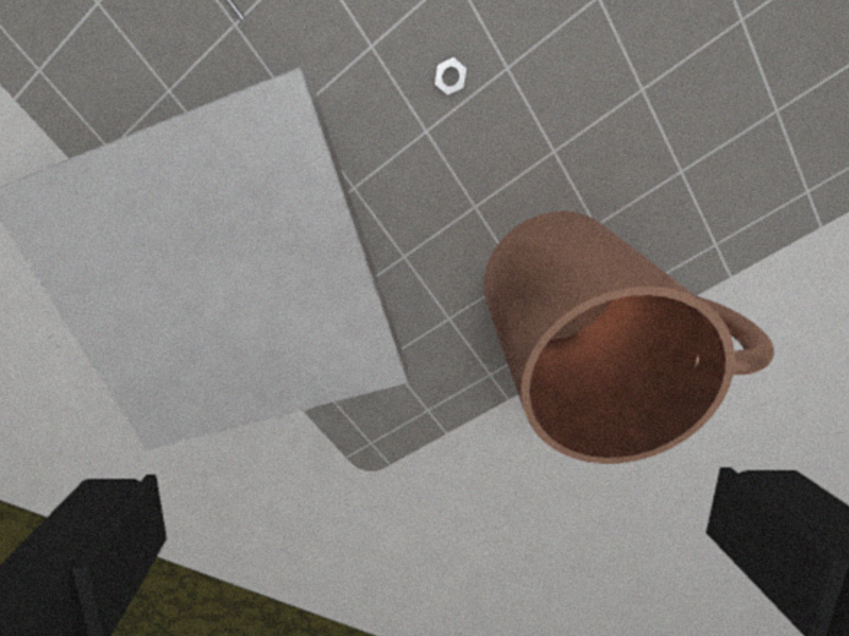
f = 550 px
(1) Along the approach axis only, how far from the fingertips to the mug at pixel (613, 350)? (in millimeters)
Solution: ~181 millimeters
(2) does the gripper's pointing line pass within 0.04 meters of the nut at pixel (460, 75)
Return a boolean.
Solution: false
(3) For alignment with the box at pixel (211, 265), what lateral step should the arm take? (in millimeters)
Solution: left 95 millimeters
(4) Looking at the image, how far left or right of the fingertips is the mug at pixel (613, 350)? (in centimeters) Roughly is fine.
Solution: right 11 centimeters
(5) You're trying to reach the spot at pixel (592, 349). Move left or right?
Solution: right
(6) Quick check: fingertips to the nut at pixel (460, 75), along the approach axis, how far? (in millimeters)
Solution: ~196 millimeters
